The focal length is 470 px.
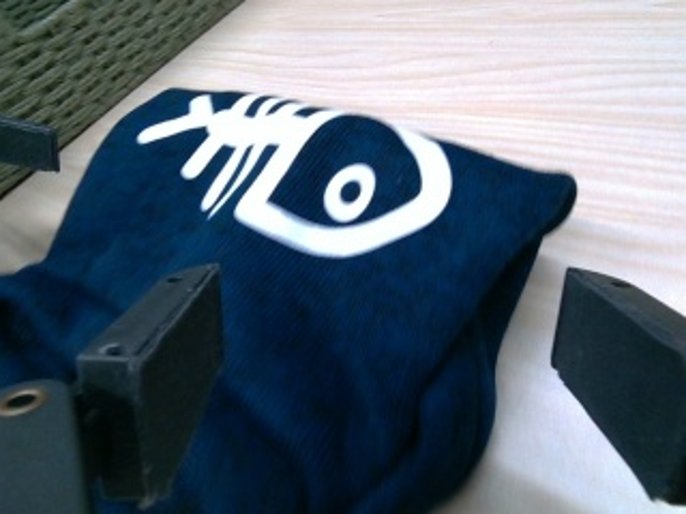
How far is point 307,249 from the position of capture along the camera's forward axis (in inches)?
6.10

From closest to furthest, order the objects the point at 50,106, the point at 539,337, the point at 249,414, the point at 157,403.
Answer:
the point at 157,403 → the point at 249,414 → the point at 539,337 → the point at 50,106

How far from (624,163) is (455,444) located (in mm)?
145

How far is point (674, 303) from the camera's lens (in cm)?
15.4

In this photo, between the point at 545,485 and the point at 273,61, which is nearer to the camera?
the point at 545,485

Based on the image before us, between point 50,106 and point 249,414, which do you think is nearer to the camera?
point 249,414

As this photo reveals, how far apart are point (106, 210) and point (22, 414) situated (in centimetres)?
16.6

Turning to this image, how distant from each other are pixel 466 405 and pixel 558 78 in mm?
195

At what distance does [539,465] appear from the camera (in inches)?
5.34

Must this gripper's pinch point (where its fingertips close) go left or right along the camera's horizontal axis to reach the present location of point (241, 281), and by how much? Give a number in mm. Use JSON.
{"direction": "left", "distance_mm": 41}

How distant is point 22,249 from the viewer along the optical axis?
289mm

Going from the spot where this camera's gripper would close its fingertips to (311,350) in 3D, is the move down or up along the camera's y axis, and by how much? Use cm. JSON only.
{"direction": "down", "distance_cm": 2.1}

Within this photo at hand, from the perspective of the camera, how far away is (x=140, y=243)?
195 mm

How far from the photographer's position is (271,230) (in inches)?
6.22

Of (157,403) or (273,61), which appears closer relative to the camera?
(157,403)

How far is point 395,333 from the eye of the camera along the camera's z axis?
0.13 m

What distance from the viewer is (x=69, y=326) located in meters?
0.17

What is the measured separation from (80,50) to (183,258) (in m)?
0.28

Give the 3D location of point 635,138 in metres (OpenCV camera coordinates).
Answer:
(0.128, -0.052, 0.202)

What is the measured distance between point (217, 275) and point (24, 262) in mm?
251

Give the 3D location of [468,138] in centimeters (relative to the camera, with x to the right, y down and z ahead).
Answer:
(6.3, -6.0, 23.4)

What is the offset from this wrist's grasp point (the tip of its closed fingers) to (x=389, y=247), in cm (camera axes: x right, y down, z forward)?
(0.6, -1.0, 3.5)

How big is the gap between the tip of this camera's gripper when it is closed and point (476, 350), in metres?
0.04

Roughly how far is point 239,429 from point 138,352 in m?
0.07

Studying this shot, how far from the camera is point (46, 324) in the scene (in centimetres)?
16.6

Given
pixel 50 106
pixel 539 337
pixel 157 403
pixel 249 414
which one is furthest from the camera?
pixel 50 106

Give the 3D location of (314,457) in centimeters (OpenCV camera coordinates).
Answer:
(-0.7, 5.1, 11.8)
